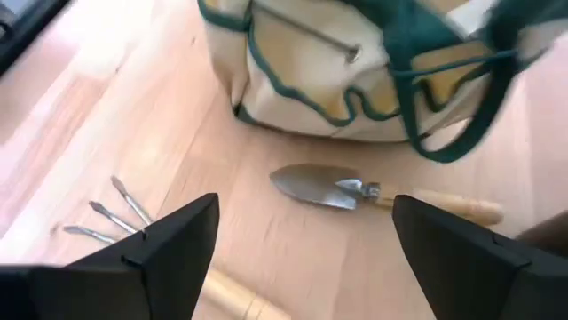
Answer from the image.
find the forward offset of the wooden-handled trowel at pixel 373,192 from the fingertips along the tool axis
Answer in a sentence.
For the fingertips to be even with the wooden-handled trowel at pixel 373,192, the arm must advance 9.8cm.
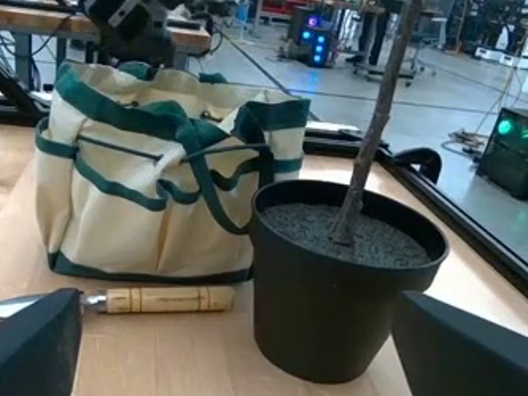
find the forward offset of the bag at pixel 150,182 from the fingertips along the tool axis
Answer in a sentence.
For the fingertips to be even with the bag at pixel 150,182, the arm must advance 22.7cm.
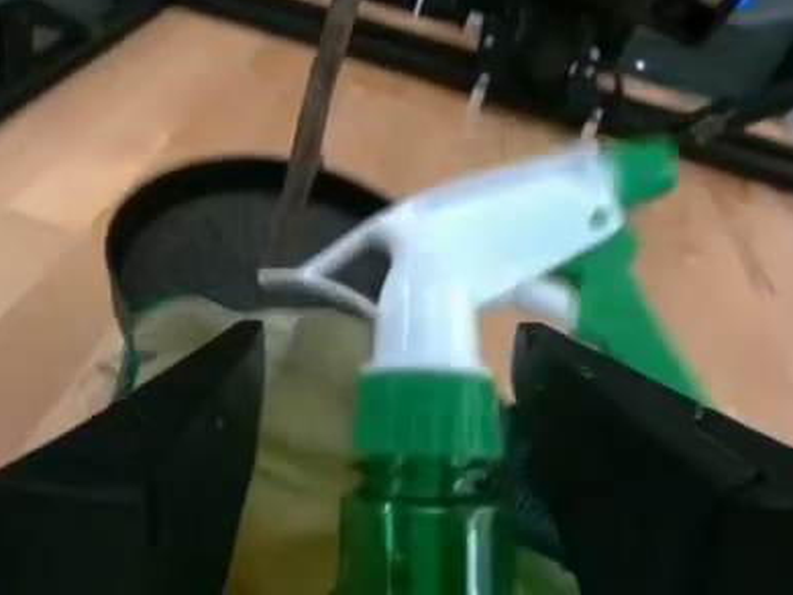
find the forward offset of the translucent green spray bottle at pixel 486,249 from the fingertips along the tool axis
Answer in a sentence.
For the fingertips to be even with the translucent green spray bottle at pixel 486,249, the arm must advance 3.4cm.
